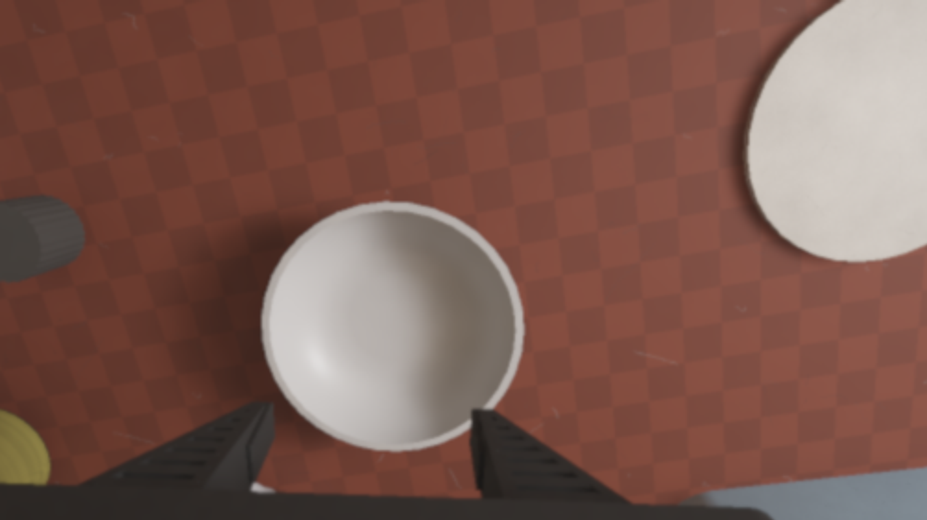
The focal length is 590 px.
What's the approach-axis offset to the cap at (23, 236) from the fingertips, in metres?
I'd say 0.077 metres.
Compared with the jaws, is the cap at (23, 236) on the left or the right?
My answer: left.
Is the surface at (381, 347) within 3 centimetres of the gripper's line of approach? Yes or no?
yes
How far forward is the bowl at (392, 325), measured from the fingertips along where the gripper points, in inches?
3.9 inches in the pointing direction.
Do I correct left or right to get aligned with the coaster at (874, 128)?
I'd say right.
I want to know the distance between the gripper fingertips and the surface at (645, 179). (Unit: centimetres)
Around 15.9 centimetres, I'd say.
